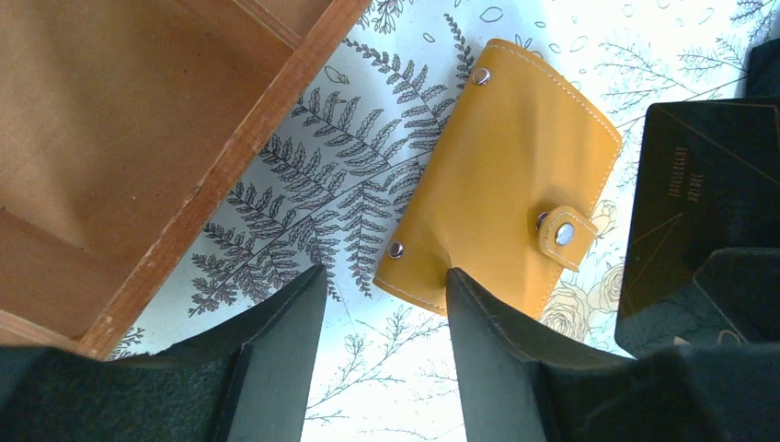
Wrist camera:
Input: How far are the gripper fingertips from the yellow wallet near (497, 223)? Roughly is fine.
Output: 5 centimeters
